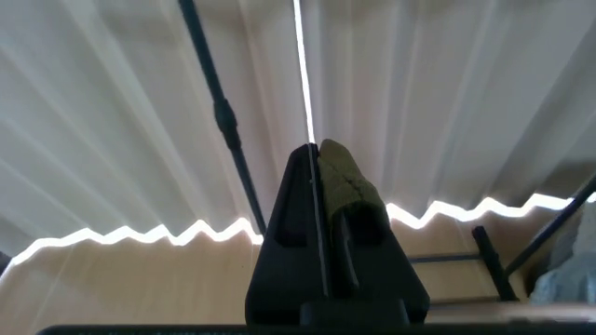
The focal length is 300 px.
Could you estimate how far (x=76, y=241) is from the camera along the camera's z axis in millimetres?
1309

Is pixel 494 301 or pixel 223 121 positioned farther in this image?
pixel 494 301

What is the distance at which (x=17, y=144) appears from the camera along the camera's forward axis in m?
0.888

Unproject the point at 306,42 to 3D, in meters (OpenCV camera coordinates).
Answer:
(0.021, -0.259, 0.637)

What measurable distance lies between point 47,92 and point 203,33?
61.5 cm

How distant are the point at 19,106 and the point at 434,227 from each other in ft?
4.507

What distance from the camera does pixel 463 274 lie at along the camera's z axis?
3.416ft

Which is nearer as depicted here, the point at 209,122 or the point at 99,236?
the point at 209,122

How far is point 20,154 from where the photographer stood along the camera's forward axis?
913mm

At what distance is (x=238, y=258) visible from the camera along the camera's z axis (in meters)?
1.179

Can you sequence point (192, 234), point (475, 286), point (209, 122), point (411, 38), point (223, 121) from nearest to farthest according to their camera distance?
point (223, 121) → point (411, 38) → point (209, 122) → point (475, 286) → point (192, 234)

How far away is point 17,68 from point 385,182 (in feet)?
3.389

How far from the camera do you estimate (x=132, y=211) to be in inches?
44.93

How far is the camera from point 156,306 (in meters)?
1.093

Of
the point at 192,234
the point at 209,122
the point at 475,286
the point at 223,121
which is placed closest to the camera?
the point at 223,121

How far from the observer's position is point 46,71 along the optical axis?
0.699 m

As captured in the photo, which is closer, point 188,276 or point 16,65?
point 16,65

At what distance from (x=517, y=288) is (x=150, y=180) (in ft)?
4.183

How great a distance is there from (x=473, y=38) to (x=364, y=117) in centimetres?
29.4

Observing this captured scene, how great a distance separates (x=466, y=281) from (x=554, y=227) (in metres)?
0.380

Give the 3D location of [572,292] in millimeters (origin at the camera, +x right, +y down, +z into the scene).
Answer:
(575, 269, 627)

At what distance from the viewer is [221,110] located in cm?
46.8

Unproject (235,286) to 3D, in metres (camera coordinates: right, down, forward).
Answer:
(-0.228, 0.446, 1.106)
